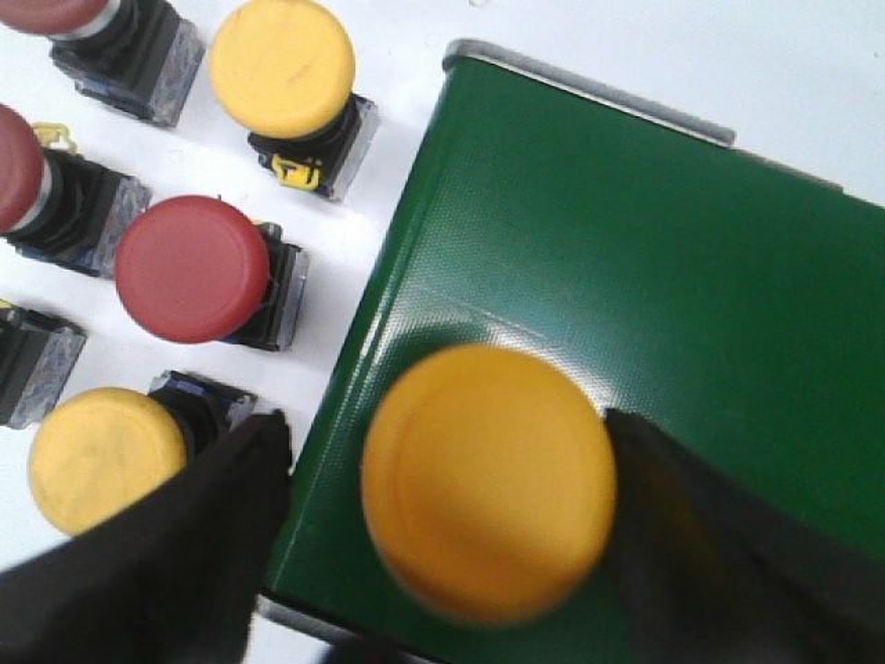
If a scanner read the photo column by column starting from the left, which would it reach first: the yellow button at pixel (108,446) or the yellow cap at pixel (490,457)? the yellow button
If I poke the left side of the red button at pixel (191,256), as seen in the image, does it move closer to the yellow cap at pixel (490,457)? yes
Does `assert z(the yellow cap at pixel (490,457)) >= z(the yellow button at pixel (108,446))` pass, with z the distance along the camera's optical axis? no
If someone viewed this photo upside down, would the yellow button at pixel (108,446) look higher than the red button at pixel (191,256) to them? yes
